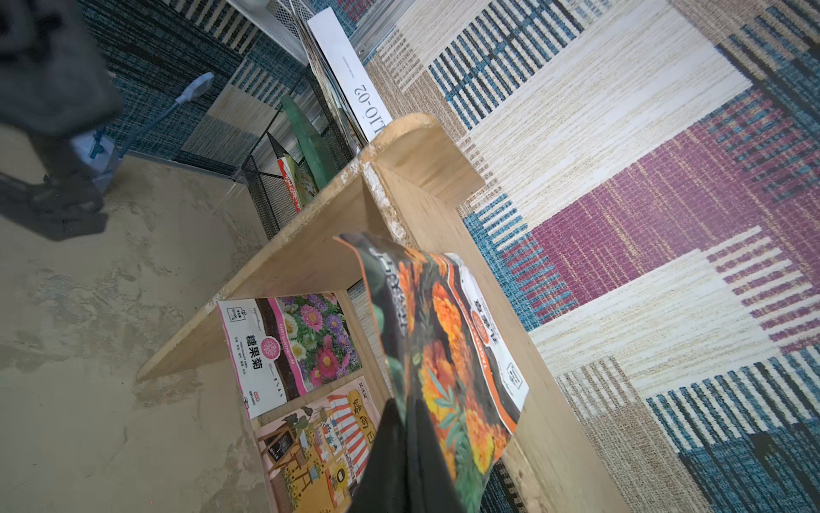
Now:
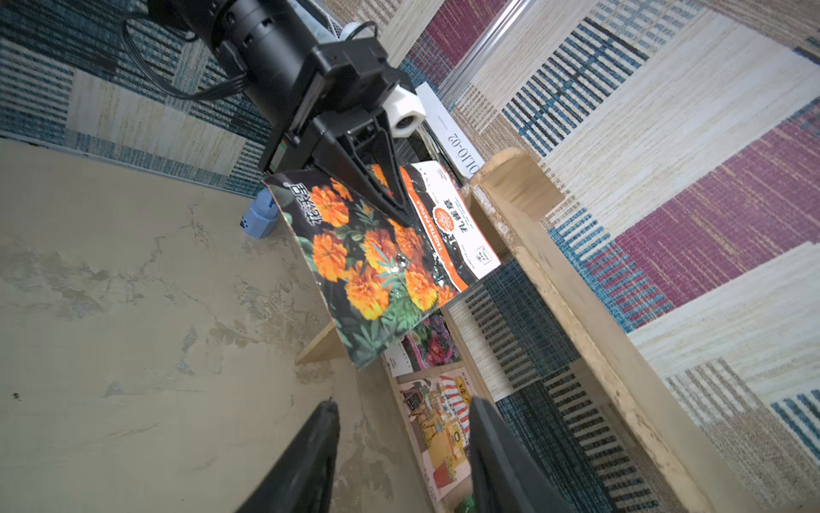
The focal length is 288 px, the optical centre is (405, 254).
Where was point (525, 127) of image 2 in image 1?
[453, 92]
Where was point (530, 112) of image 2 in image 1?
[459, 74]
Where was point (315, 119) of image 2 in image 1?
out of view
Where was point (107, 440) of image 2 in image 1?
out of view
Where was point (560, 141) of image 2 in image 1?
[487, 114]
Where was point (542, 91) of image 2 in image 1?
[473, 50]
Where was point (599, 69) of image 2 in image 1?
[534, 34]
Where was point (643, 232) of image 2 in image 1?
[558, 225]
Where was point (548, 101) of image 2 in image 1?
[478, 64]
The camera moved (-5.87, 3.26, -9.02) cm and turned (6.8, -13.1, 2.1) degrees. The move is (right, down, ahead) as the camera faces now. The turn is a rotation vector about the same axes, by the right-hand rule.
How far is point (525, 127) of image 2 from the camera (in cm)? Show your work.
Match in image 1: (453, 92)
Lens distortion: small, but non-square pixels can throw off triangulation
Estimated depth ≈ 63.2 cm
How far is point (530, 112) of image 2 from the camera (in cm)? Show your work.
Match in image 1: (459, 74)
Lens distortion: small, but non-square pixels can throw off triangulation
Estimated depth ≈ 62.7 cm
